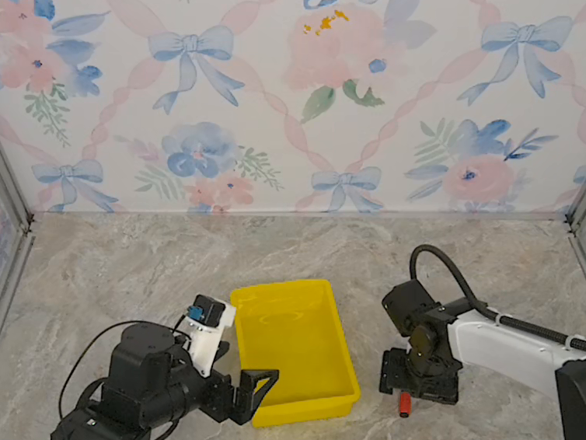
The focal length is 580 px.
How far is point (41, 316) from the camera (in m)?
1.073
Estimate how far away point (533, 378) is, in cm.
59.0
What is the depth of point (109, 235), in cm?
119.8
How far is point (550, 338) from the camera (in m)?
0.586
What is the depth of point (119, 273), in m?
1.134
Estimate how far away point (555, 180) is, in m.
1.199
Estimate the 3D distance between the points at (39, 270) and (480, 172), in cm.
90.6
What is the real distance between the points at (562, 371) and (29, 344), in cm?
86.3
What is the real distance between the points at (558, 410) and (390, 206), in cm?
76.5
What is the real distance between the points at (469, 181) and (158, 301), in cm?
67.7
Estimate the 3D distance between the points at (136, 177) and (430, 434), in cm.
74.5
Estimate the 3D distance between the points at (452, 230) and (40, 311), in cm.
83.4
